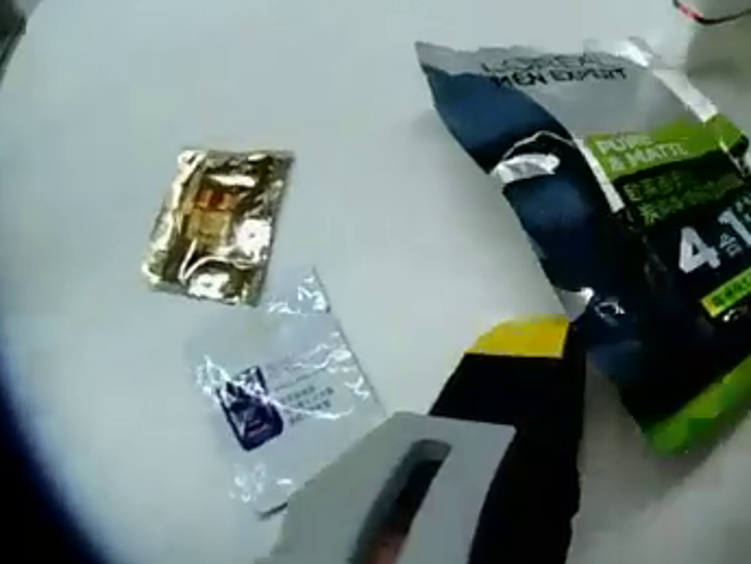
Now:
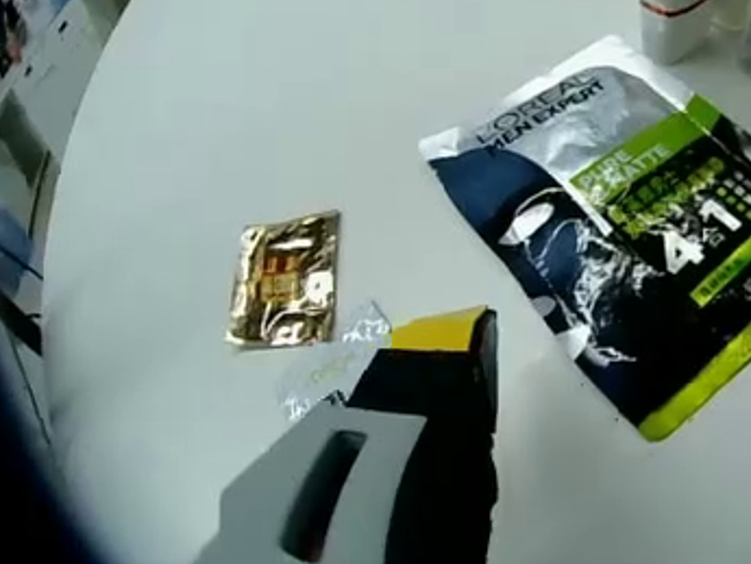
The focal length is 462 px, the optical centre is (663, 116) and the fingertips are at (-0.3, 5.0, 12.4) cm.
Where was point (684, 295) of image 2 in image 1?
[696, 298]
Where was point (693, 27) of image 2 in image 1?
[720, 40]
